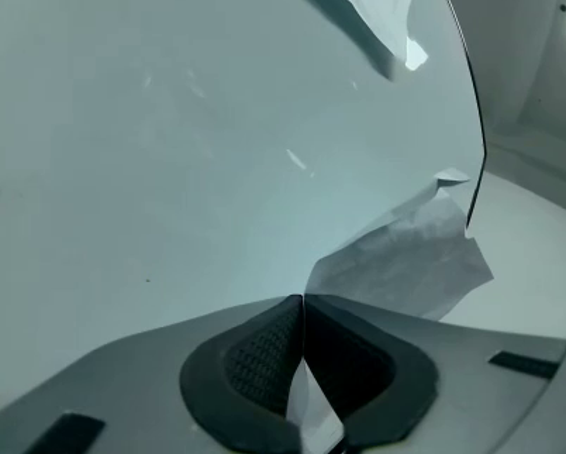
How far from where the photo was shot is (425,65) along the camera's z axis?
192mm

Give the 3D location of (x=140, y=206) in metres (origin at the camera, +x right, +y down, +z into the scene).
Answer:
(-0.070, -0.008, 0.094)

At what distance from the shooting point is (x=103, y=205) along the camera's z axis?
0.085 metres

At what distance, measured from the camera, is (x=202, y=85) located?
9.1 cm

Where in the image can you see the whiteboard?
(102, 112)

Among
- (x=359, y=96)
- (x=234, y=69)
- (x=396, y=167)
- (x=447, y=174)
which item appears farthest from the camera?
(x=447, y=174)

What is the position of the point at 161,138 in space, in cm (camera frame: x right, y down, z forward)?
(-6.0, -4.0, 9.0)

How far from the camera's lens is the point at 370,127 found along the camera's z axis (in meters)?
0.162

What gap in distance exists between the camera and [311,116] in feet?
0.424

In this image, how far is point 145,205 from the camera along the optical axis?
95 mm

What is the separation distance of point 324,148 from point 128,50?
0.429 feet

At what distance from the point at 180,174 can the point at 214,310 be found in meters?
0.088

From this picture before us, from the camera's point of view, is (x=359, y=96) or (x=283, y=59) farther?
(x=359, y=96)

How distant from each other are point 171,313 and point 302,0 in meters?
0.222

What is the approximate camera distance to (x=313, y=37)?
0.111 meters

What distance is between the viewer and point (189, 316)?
13.0 centimetres

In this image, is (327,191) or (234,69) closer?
(234,69)

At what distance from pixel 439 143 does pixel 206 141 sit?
0.315m
